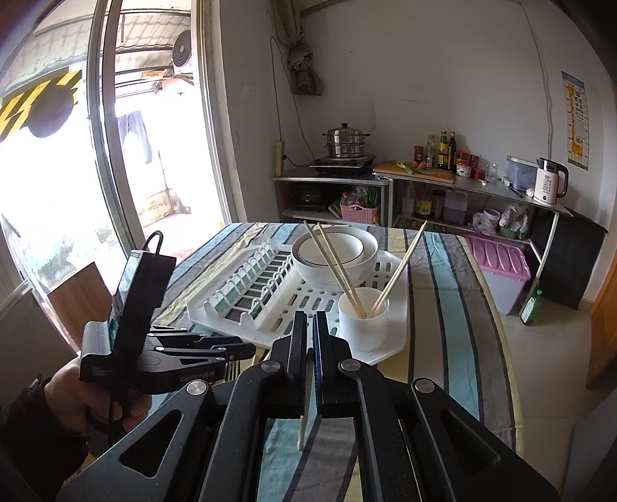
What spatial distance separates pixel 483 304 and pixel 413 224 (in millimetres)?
1286

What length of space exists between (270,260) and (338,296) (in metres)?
0.199

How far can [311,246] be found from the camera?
1.486ft

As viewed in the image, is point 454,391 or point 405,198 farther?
point 405,198

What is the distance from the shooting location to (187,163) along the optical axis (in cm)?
267.5

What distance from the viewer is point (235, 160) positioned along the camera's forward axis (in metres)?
1.195

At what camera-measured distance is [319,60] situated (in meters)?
1.299

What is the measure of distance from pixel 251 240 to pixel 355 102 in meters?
1.378

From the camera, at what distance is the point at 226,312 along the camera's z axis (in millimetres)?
400

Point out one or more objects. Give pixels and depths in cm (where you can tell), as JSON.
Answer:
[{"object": "white cup", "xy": [363, 317]}, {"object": "chopstick", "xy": [302, 429]}, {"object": "white drying rack", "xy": [390, 350], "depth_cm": 28.4}, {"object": "white bowl", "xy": [349, 250], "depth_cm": 44.1}]

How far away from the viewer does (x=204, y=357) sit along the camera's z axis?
173 millimetres

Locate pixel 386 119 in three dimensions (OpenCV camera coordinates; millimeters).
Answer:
(544, -953, 1352)

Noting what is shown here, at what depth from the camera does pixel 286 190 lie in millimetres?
1585

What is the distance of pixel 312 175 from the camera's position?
136.6 cm

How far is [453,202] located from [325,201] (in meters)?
0.850

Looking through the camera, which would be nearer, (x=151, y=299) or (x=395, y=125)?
(x=151, y=299)

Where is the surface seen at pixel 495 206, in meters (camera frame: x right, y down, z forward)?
(1.284, -0.361, 1.211)

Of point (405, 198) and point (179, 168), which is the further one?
point (179, 168)
